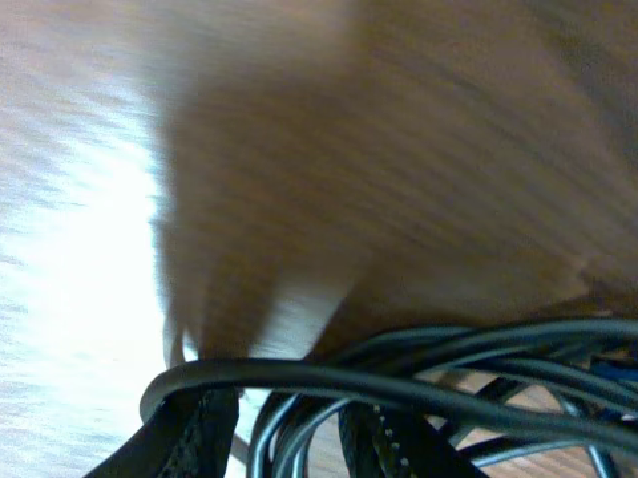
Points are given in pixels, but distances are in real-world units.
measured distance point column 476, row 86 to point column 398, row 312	4.4 centimetres.
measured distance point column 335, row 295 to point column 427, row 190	2.6 centimetres.
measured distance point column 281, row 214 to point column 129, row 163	2.8 centimetres.
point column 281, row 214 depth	7.8 centimetres.
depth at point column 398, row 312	8.8 centimetres.
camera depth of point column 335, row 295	8.6 centimetres.
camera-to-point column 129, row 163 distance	7.2 centimetres.
